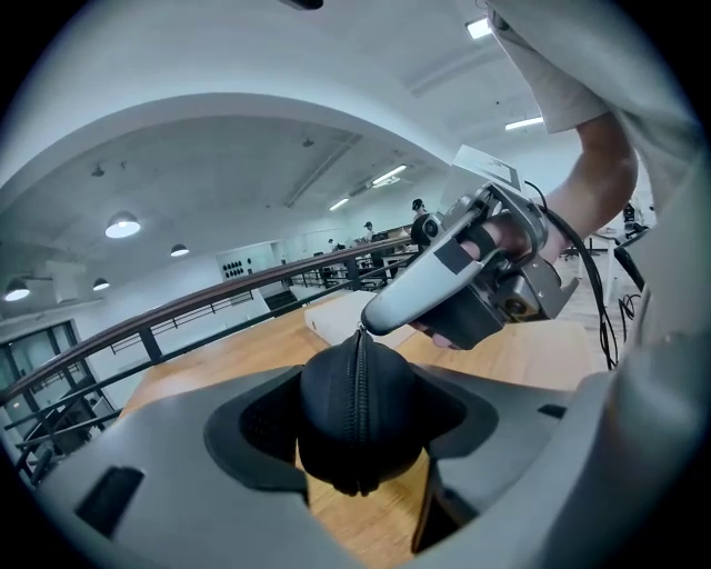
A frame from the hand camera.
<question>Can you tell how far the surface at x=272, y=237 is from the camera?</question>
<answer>About 5.16 m.</answer>
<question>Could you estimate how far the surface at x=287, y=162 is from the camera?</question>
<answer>I'd estimate 3.06 m.</answer>
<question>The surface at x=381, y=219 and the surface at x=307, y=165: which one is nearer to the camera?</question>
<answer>The surface at x=307, y=165.</answer>
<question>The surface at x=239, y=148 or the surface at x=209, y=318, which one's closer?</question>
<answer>The surface at x=239, y=148 is closer.</answer>
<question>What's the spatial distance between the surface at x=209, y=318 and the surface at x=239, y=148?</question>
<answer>4.44 m</answer>
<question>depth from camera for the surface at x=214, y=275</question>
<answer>Approximately 4.31 m.</answer>
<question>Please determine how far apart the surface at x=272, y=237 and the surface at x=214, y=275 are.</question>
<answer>~2.19 m</answer>
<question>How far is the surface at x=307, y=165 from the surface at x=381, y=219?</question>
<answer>Roughly 2.68 m.</answer>
